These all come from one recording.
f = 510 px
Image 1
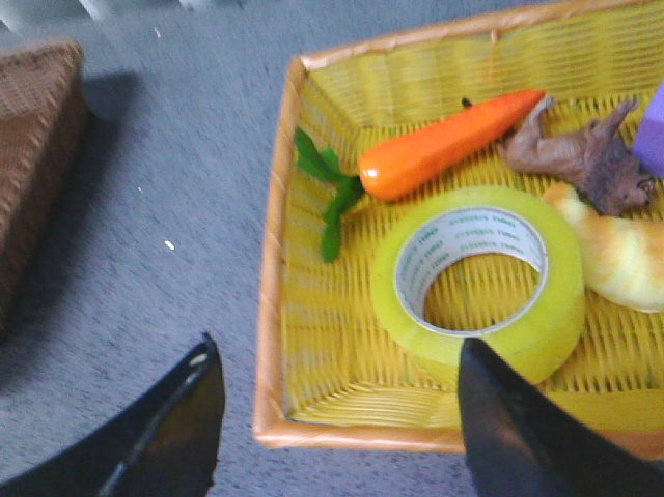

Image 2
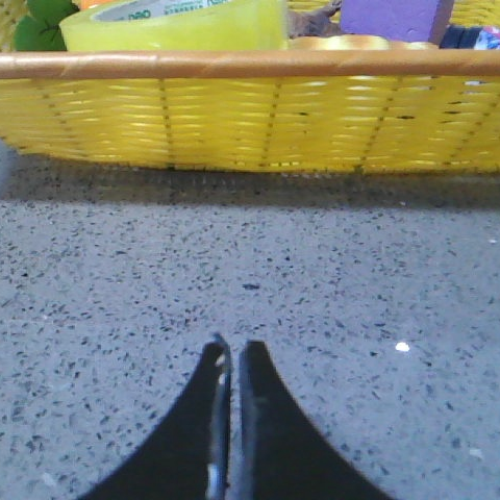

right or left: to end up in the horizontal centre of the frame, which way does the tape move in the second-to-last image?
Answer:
left
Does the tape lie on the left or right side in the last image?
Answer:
left
